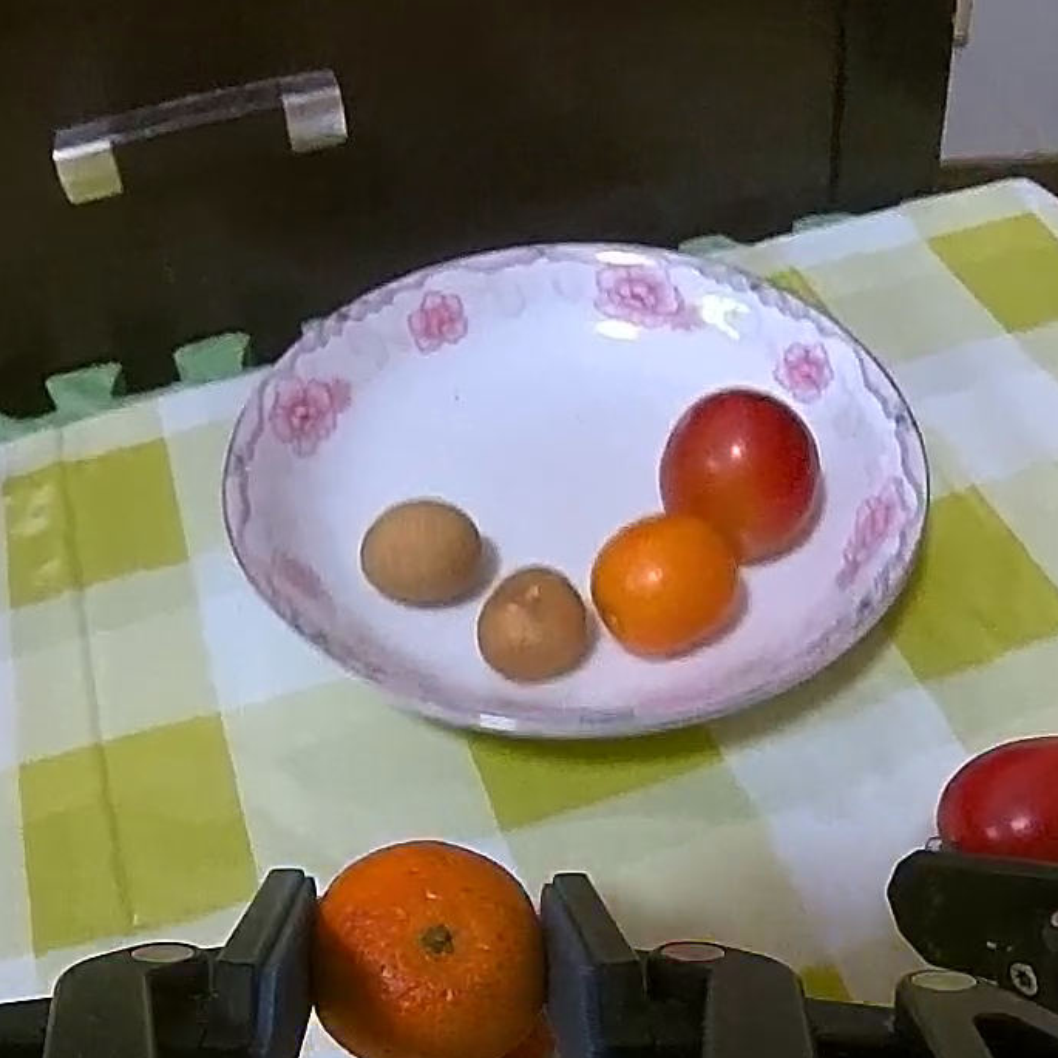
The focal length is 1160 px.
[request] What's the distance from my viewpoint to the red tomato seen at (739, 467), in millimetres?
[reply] 272
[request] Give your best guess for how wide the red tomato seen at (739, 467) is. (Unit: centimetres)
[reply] 4.1
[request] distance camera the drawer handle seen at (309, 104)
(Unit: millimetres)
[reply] 323
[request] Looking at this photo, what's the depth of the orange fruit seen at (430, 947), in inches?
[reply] 5.5
